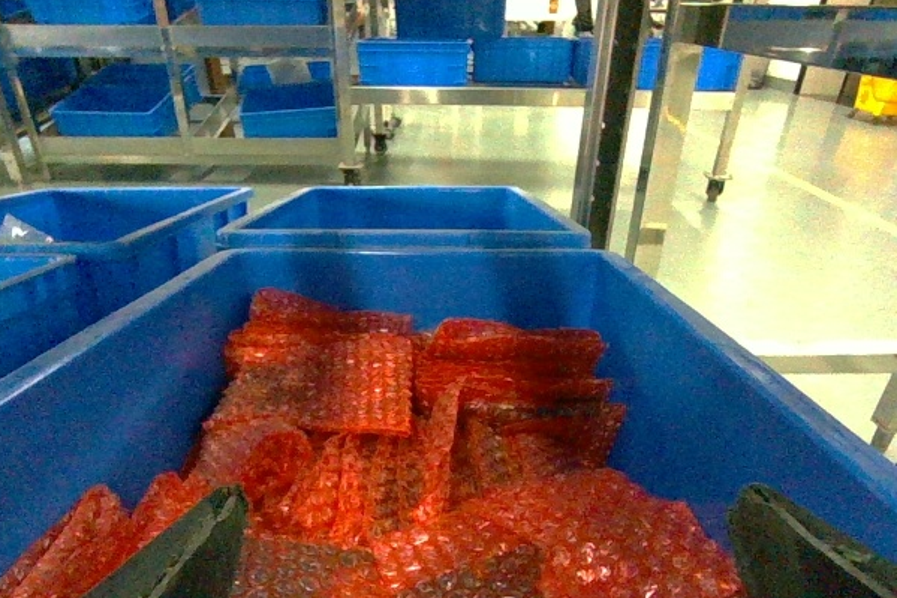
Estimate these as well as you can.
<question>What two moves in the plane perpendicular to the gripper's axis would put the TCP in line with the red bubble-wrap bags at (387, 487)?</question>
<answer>Left by 3.6 centimetres, down by 16.0 centimetres.</answer>
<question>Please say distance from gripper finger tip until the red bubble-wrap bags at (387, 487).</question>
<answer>Roughly 24.5 centimetres.</answer>
